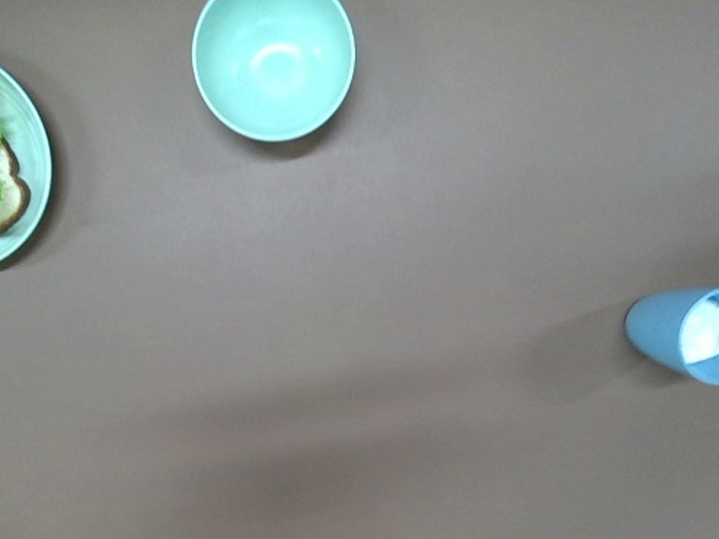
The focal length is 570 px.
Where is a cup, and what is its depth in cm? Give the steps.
Position in the image: (657, 318)
Edge pixels: (698, 287), (698, 380)
Size in the image = 380 - 287 = 93 px
Physical size ≈ 7.8 cm
Distance = focal length * physical size / size in the image = 570 * 7.8 / 93 = 47.8 cm
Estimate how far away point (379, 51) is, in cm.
50.5
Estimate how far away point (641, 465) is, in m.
0.569
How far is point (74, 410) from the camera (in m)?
0.560
